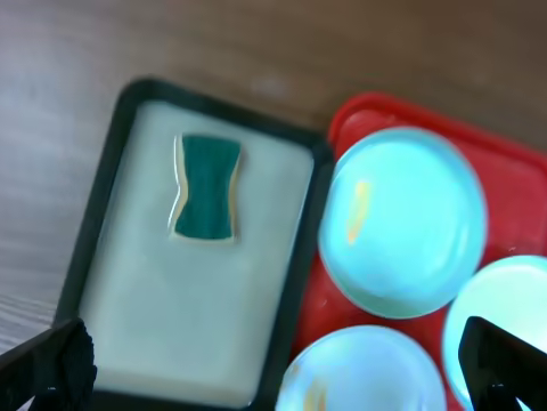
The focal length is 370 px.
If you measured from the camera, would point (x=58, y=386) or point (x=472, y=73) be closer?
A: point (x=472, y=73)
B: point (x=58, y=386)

B

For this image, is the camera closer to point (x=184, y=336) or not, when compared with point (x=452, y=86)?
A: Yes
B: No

A

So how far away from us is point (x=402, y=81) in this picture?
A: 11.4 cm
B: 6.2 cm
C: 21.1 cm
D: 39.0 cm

D

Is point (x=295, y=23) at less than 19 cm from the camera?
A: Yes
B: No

B

